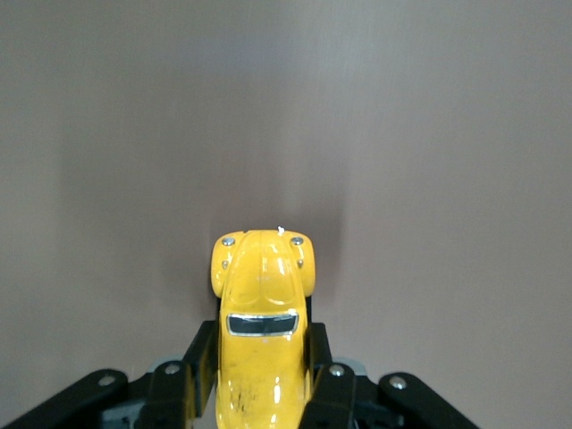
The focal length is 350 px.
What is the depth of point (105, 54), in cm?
15.8
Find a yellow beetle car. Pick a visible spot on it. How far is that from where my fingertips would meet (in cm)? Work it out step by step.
Where the fingertips would meet: pixel (265, 341), depth ≈ 16.4 cm
Yellow beetle car: pixel (263, 270), depth ≈ 14.2 cm
Forward = object depth − fingertip depth = 14.2 − 16.4 = -2.2 cm
Right of the fingertips ≈ 0.1 cm
Down from the fingertips ≈ -3.7 cm
Straight-line distance = √(forward² + right² + down²) = √((-2.2)² + 0.1² + (-3.7)²) = 4.3 cm
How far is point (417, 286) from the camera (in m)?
0.171
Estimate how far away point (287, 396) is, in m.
0.138
